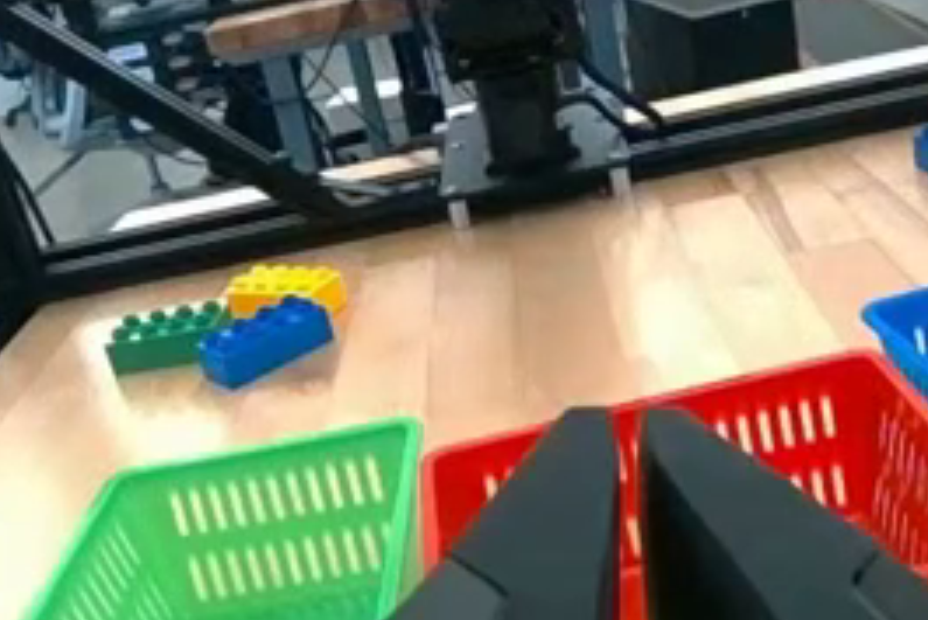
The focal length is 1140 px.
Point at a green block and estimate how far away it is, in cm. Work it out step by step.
Pixel: (159, 341)
Edges: (106, 350), (219, 328)
Apparent size = √((219 − 106)² + (350 − 328)²) = 115 px
Real size ≈ 6.5 cm
Depth = focal length × real size / apparent size = 1140 × 6.5 / 115 = 64.4 cm
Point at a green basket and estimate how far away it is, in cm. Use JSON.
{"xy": [236, 569], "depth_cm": 39.6}
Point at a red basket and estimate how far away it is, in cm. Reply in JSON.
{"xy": [828, 415], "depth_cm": 37.3}
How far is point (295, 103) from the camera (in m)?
2.028
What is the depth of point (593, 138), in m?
0.755
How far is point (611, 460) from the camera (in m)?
0.090
